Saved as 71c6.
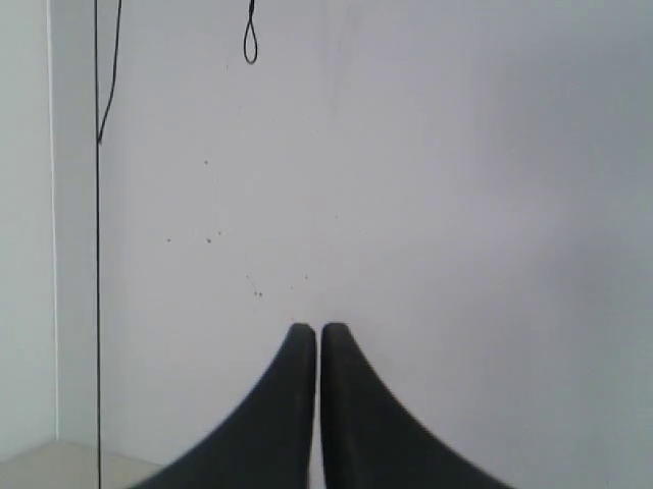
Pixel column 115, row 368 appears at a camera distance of 0.764 m.
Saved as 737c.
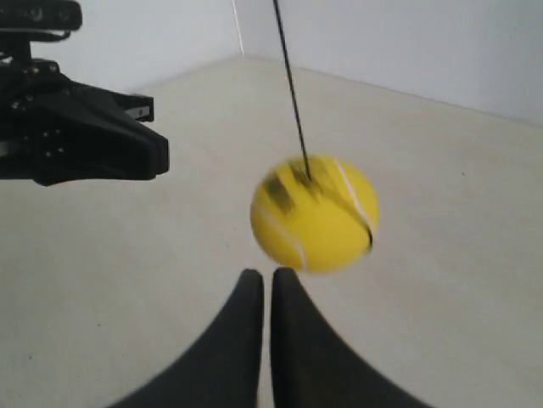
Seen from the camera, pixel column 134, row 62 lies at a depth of 0.929 m.
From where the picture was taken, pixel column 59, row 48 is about 0.832 m away.
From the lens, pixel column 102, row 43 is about 0.875 m away.
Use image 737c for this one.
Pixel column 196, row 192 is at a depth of 0.526 m.
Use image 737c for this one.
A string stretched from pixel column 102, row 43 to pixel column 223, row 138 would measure 0.415 m.
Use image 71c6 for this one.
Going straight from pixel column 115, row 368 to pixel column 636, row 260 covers 0.702 m.
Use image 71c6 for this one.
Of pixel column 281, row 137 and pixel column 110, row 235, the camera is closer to pixel column 281, row 137.
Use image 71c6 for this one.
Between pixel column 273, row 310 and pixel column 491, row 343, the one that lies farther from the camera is pixel column 273, row 310.
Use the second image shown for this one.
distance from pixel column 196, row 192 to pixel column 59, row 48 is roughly 0.525 m
